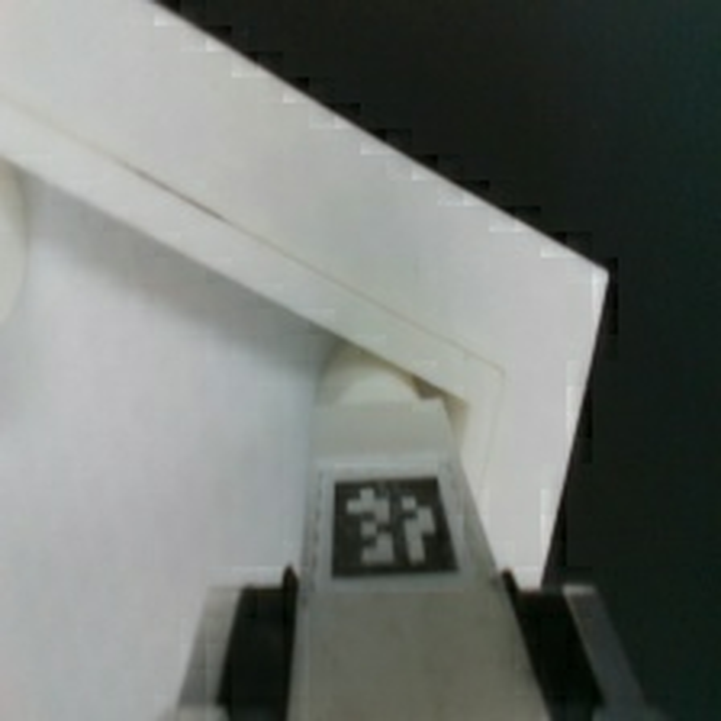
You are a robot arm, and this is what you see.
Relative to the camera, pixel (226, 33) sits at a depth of 13.6 cm.
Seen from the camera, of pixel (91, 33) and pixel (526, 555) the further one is pixel (526, 555).
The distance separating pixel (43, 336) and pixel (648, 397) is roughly 17.9 cm.
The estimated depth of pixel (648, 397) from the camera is 15.8 cm.
